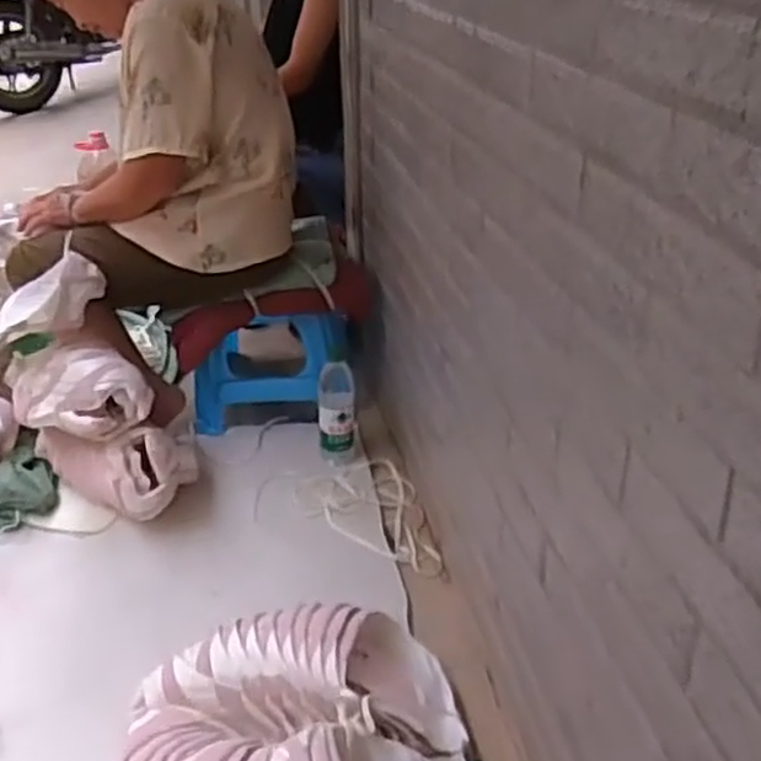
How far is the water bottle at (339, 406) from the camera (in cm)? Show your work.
Edge pixels: (335, 361), (338, 464)
Physical span ≈ 18.3 cm
Span in pixels = √((338 - 335)² + (464 - 361)²) = 103 px
Focal length ≈ 860 px
Distance = focal length · physical span / span in pixels = 860 · 18.3 / 103 = 152.8 cm
